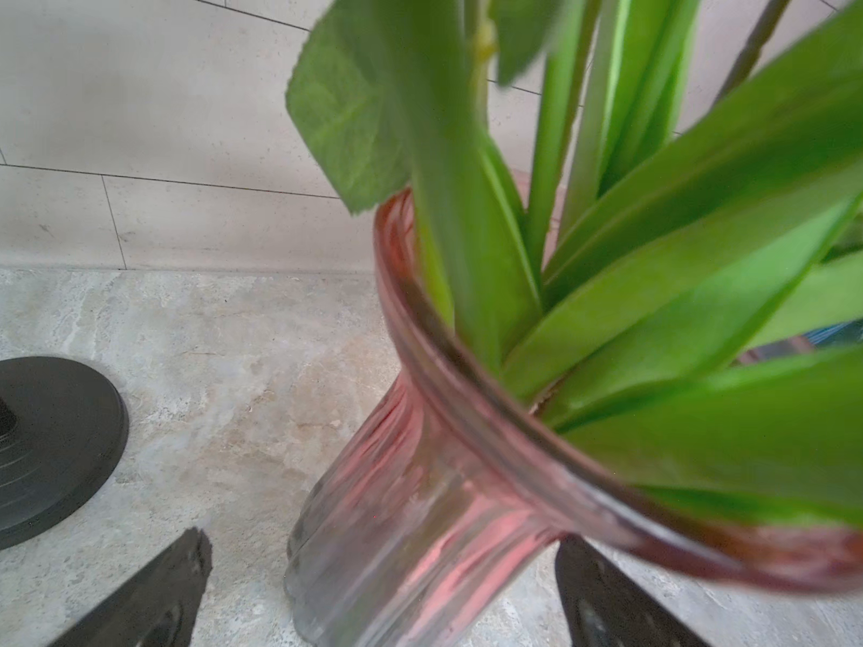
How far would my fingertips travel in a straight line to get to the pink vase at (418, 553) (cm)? 2.7 centimetres, roughly.
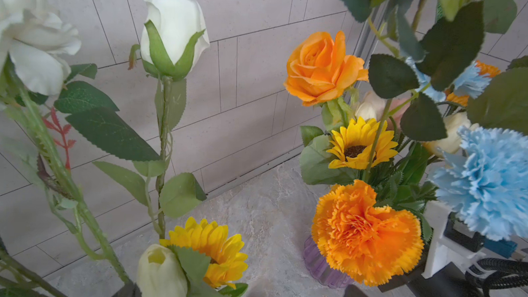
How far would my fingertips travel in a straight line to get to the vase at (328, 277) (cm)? 38.0 centimetres, roughly.
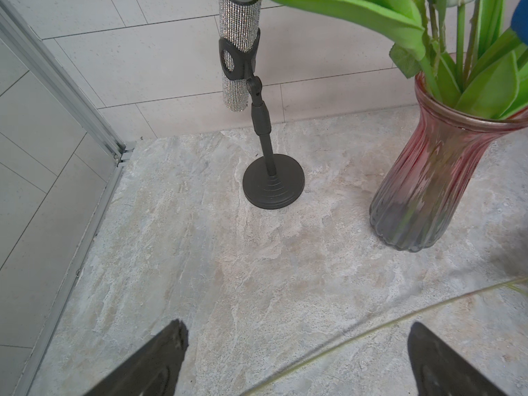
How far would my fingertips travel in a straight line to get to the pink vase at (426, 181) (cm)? 22.2 centimetres, roughly.
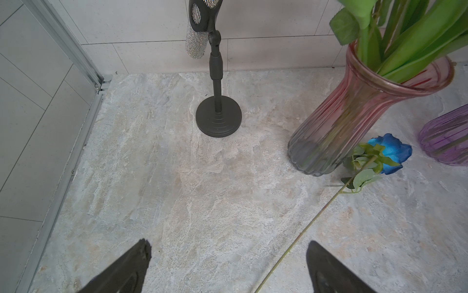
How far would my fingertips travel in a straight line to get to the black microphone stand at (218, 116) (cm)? 32.3 centimetres, roughly.
